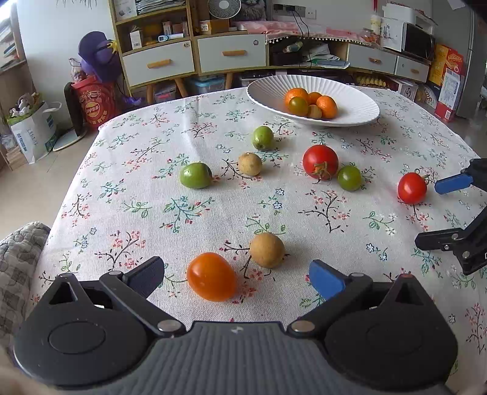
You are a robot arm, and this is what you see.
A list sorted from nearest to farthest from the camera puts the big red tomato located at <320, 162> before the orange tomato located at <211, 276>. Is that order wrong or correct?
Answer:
Wrong
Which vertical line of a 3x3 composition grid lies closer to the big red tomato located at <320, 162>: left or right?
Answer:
Right
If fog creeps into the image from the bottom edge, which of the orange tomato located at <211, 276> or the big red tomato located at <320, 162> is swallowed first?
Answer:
The orange tomato
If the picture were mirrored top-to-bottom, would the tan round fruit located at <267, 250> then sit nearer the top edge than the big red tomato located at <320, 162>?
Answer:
Yes
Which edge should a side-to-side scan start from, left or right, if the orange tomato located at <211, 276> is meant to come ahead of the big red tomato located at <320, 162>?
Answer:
Left
